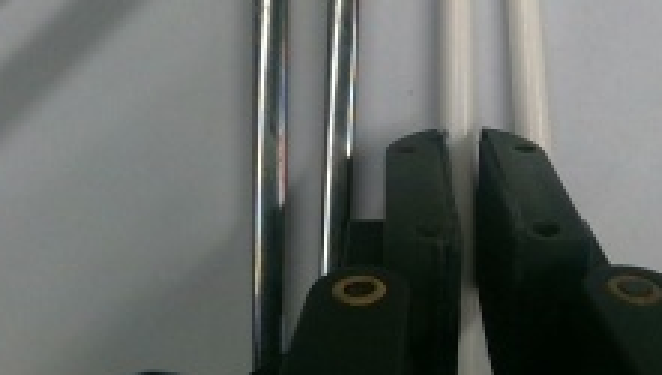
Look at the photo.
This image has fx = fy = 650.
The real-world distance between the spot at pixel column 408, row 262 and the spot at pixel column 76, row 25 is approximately 72 millimetres.
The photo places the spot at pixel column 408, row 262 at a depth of 76 millimetres.
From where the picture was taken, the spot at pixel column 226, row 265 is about 110 millimetres away.
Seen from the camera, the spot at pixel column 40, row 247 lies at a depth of 111 millimetres.
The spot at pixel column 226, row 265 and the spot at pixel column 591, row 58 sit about 72 millimetres from each other.
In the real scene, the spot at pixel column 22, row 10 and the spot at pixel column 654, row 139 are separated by 111 millimetres, point to point.
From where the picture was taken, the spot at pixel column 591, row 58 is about 110 millimetres away.
